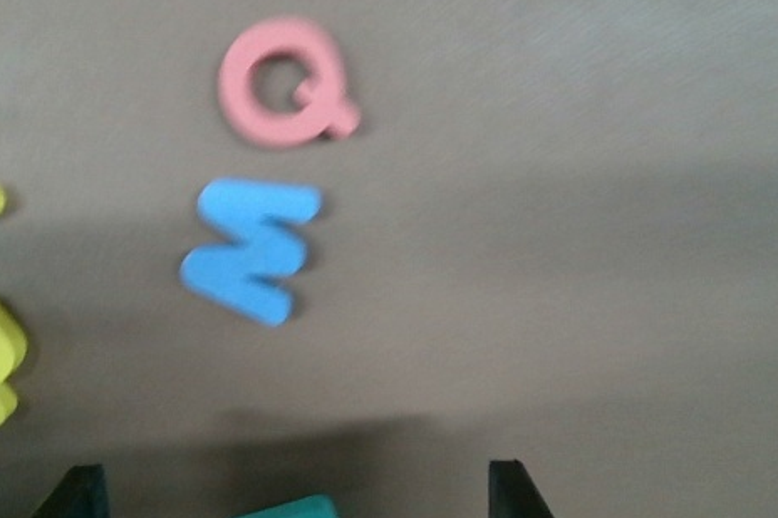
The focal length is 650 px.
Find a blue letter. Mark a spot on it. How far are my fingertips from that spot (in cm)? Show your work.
Where the fingertips would meet: at (299, 472), depth ~ 16.4 cm
Blue letter: at (235, 274), depth ~ 17.8 cm
Ahead = object depth - fingertip depth = 17.8 - 16.4 = 1.4 cm
Right of the fingertips ~ -1.8 cm
Down from the fingertips ~ -4.9 cm
Straight-line distance = sqrt(ahead**2 + right**2 + down**2) = sqrt(1.4**2 + (-1.8)**2 + (-4.9)**2) = 5.4 cm
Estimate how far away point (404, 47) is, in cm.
17.8
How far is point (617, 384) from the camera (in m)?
0.192
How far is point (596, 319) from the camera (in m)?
0.189
